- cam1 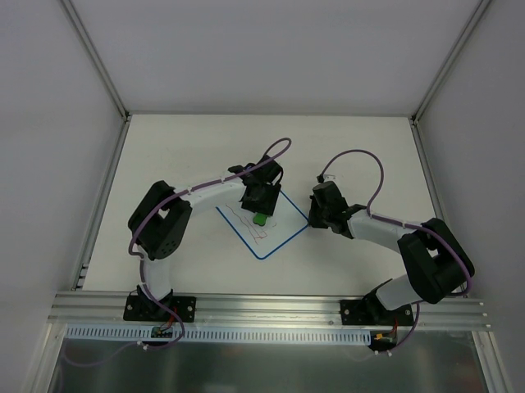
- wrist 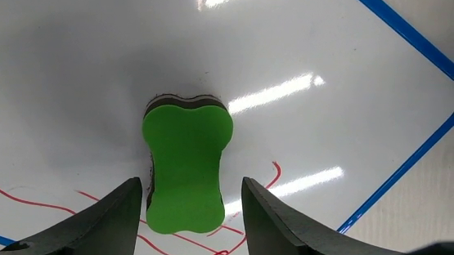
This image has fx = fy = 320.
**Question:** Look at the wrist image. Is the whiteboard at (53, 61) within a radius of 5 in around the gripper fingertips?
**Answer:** Yes

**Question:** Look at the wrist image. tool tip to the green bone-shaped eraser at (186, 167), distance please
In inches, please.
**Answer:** 0.4 in

